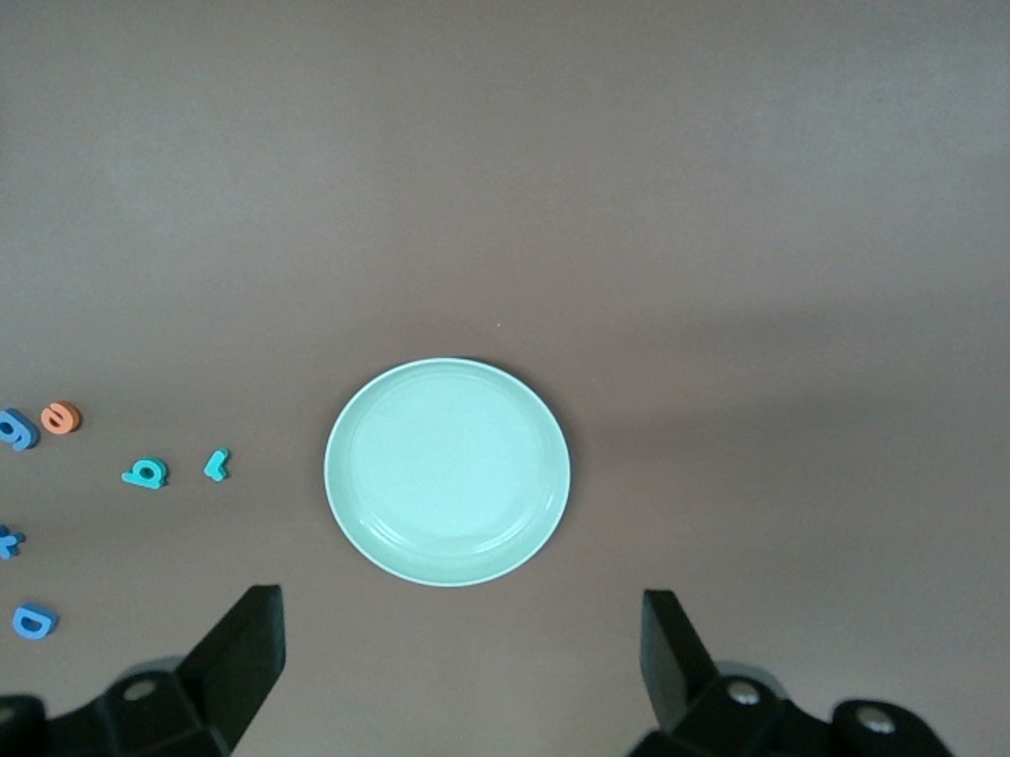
### What would you say the width of the blue plate is? Answer in m.
Around 0.20 m.

### Find the distance between the blue plate and the camera. Answer in m.
Around 0.52 m.

